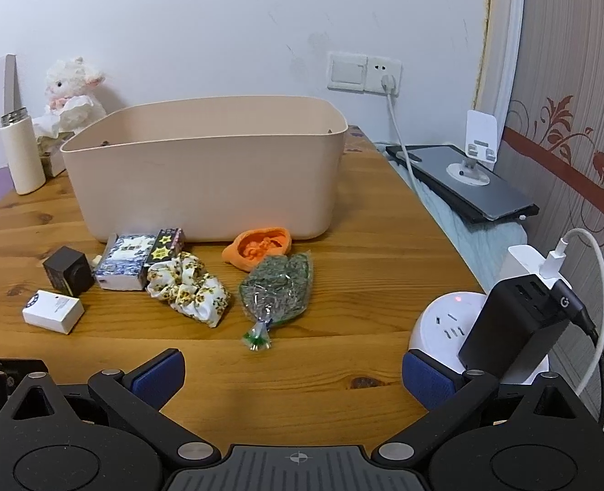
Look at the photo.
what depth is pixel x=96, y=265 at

The camera is 301 millimetres from pixel x=96, y=265.

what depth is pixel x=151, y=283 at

The camera is 260 millimetres from pixel x=151, y=283.

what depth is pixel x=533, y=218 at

The camera is 669 millimetres from pixel x=533, y=218.

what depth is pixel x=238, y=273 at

The camera is 312 millimetres from pixel x=238, y=273.

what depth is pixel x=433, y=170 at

The camera is 668 millimetres from pixel x=433, y=170.

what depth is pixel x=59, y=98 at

The camera is 541 millimetres from pixel x=59, y=98.

